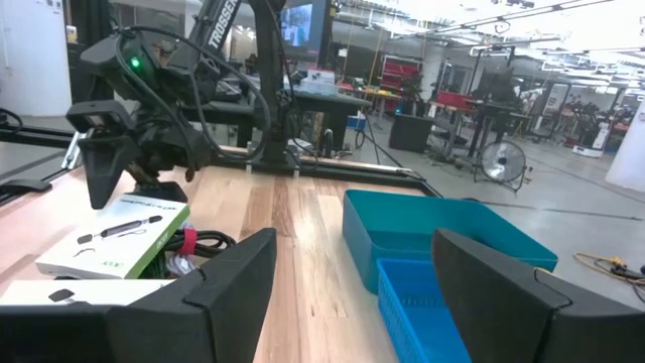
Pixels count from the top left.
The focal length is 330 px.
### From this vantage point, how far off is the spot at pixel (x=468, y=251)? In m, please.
0.09 m.

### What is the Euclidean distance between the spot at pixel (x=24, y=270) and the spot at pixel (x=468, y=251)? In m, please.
0.43 m.

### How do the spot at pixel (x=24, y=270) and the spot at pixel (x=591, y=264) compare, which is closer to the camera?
The spot at pixel (x=24, y=270).

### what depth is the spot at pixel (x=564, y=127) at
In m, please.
3.89 m.

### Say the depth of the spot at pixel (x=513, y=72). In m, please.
3.79 m.

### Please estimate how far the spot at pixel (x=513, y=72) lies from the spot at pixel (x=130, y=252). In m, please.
4.46 m.

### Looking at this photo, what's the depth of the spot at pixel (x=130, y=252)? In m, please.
0.30 m.

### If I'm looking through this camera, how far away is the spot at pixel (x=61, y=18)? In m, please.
3.31 m.

